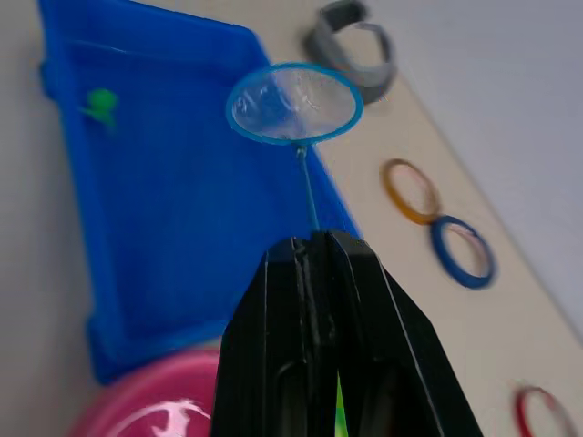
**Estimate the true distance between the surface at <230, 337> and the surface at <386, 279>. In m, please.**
The distance of the surface at <230, 337> from the surface at <386, 279> is about 0.031 m.

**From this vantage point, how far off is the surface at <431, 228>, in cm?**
Along the camera's viewing axis, the surface at <431, 228> is 47.2 cm out.

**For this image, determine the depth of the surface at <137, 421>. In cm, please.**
The surface at <137, 421> has a depth from the camera of 18.3 cm.

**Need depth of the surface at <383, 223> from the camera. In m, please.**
The depth of the surface at <383, 223> is 0.434 m.

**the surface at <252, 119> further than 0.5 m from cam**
No.

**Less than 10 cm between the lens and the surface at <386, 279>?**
Yes.

